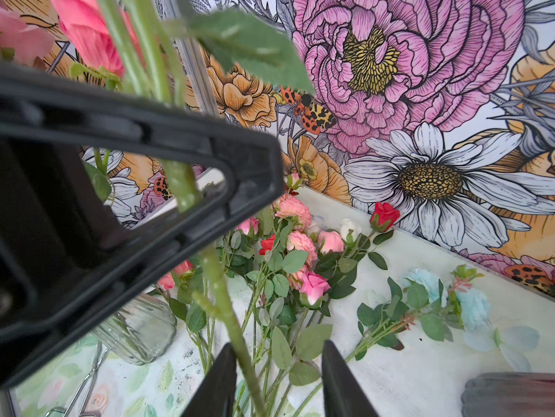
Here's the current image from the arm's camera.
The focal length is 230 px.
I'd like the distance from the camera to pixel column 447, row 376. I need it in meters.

0.35 meters from the camera.

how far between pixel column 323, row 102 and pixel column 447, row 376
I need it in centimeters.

About 50 centimeters, straight-line.

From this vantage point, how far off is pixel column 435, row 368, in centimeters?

Maybe 36 centimeters.

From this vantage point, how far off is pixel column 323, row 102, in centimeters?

Roughly 50 centimeters from the viewpoint.

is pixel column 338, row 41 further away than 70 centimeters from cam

No

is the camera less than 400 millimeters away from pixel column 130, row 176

No

